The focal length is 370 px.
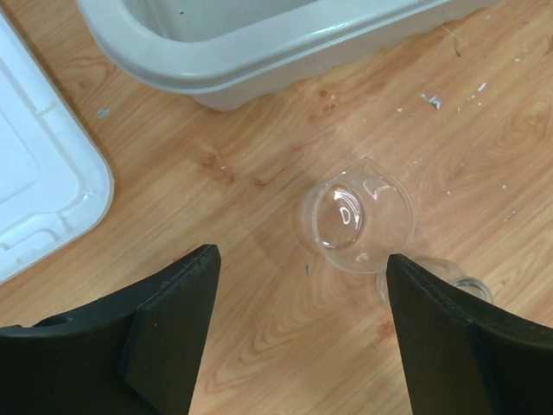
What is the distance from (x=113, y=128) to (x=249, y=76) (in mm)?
164

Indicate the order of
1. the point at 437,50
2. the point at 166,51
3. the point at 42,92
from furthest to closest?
1. the point at 437,50
2. the point at 42,92
3. the point at 166,51

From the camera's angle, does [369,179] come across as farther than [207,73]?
Yes

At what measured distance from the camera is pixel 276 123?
10.26 inches

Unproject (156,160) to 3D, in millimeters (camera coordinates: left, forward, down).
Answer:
(79, 254, -31)

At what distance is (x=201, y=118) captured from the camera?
0.256m

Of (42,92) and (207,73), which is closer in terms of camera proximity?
(207,73)

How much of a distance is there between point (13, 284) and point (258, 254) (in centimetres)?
15.6

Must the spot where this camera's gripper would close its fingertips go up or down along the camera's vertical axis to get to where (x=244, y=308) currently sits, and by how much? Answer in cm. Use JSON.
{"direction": "down", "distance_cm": 4.9}

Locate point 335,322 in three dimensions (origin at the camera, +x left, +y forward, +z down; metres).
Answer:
(-0.043, 0.264, 0.082)

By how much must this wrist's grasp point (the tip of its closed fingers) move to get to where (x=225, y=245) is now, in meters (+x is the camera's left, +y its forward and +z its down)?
(0.044, 0.109, 0.006)

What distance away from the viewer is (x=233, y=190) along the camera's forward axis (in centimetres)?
25.8

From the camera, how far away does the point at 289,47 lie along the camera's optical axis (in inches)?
4.53

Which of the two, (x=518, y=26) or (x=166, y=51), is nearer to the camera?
(x=166, y=51)

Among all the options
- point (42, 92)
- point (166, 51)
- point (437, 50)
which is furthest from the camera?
point (437, 50)

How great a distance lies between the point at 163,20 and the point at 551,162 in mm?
306

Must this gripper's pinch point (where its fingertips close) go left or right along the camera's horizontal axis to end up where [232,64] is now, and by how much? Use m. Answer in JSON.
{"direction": "left", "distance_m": 0.024}

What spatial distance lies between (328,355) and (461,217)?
0.469 ft

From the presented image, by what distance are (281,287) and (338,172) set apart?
91mm

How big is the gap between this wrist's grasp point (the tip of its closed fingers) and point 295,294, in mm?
121

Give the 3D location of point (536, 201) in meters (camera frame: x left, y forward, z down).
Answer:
(-0.205, 0.278, -0.005)

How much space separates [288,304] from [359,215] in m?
0.081

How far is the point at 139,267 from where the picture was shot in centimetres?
25.3

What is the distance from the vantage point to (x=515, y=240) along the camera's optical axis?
27.7cm

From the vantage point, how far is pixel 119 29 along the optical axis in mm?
111

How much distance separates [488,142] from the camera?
275 mm

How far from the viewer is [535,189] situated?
0.278m
